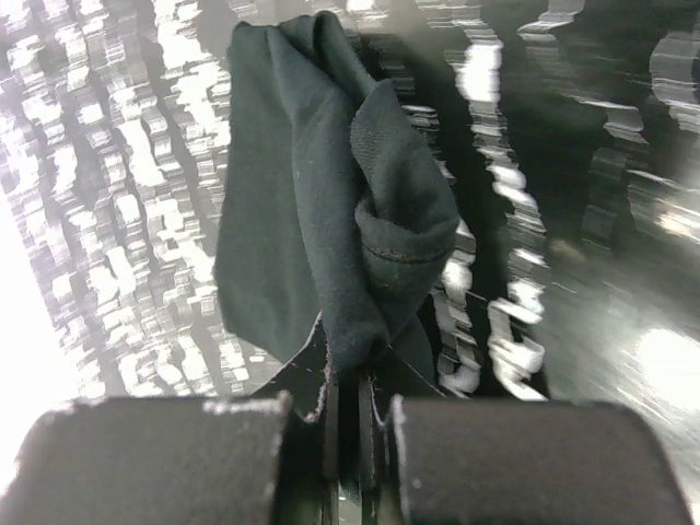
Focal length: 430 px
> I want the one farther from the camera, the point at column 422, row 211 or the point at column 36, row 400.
the point at column 36, row 400
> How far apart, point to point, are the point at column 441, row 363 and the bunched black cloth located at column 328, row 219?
~18.1 cm
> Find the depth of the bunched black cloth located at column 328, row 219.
~13.2 cm
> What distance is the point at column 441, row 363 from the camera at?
~28.1 cm
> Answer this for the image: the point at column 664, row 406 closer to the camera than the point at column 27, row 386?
yep
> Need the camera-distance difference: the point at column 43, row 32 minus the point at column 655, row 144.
~24.4 cm
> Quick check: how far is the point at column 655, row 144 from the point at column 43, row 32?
~54.8 cm
